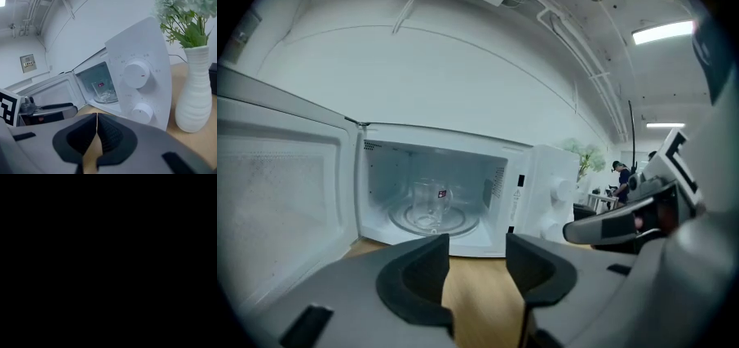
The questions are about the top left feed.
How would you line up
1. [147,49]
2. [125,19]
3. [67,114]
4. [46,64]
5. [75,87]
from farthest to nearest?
[46,64]
[125,19]
[75,87]
[67,114]
[147,49]

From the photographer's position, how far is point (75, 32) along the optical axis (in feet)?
3.229

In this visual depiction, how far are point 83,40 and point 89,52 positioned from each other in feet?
0.816

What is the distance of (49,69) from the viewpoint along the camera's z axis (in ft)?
6.096

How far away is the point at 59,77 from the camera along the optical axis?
1.091ft

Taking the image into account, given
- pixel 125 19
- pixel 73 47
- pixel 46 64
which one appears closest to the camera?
pixel 125 19

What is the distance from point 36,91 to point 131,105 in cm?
42.1

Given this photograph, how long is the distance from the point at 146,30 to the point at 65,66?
185.5cm

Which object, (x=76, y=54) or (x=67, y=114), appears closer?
(x=67, y=114)

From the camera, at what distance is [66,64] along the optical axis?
1440 millimetres

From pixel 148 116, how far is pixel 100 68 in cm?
48.8

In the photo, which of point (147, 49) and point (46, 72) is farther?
point (46, 72)

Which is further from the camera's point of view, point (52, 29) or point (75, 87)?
point (52, 29)

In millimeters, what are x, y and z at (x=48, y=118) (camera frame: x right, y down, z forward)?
(-114, 67, 101)

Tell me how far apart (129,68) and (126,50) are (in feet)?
0.104

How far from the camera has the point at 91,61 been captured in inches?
8.95

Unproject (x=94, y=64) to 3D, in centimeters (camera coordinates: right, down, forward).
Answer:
(-4.7, -7.7, 22.4)

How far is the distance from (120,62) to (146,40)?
2.18 inches

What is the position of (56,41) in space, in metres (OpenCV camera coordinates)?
(-1.366, -1.216, 1.286)

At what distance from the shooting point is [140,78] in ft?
0.313

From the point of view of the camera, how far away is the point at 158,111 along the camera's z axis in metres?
0.114

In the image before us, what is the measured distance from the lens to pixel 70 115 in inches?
5.09

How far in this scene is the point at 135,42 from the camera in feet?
0.284
